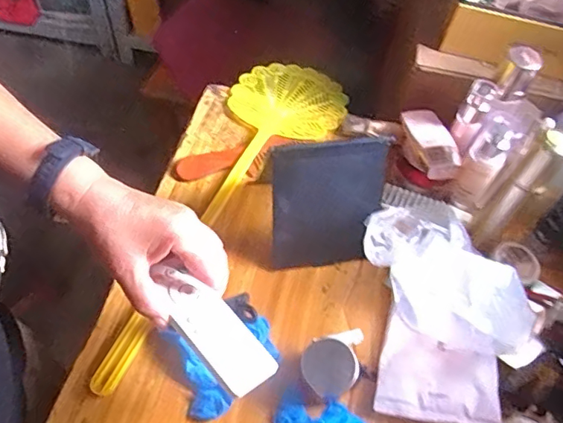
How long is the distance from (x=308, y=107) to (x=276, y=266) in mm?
221

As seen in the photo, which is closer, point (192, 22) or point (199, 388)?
point (199, 388)

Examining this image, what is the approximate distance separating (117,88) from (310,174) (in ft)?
4.914

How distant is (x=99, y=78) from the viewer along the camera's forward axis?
5.779 ft

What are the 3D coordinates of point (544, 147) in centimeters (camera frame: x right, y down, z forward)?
(21.4, -5.2, 40.6)

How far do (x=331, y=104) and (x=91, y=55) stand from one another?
1366 mm

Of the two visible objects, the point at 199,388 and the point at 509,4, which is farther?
the point at 509,4

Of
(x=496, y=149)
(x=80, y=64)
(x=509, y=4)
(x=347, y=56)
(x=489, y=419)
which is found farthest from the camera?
(x=80, y=64)

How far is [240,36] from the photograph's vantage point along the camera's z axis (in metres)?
1.538

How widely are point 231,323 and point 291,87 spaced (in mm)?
367

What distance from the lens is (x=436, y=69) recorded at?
571 millimetres

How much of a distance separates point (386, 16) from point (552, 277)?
1036mm

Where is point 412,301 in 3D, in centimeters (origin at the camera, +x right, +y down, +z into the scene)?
(11.9, 8.2, 45.6)

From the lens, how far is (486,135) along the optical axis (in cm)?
48.0

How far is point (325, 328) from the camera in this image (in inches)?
19.32

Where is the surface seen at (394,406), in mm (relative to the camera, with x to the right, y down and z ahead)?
(99, 172, 441)

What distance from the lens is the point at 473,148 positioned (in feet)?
1.636

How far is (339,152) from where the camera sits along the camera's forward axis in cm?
45.3

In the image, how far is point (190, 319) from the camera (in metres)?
0.386

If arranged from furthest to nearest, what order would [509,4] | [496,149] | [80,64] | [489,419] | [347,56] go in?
1. [80,64]
2. [347,56]
3. [509,4]
4. [496,149]
5. [489,419]

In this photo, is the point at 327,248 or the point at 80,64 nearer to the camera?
the point at 327,248

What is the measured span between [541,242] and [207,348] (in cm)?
36.7

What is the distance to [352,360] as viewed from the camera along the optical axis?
17.45 inches
